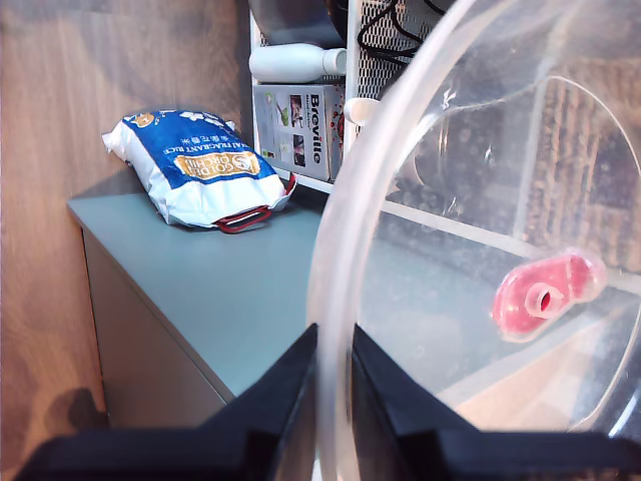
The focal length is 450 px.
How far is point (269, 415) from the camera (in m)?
0.082
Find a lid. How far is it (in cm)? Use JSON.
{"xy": [479, 248], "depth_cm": 18.7}
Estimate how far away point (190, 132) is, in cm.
95.1
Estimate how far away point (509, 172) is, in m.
0.190
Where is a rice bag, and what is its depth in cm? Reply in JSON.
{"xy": [203, 179], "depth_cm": 87.1}
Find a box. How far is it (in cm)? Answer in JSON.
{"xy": [298, 117], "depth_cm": 89.7}
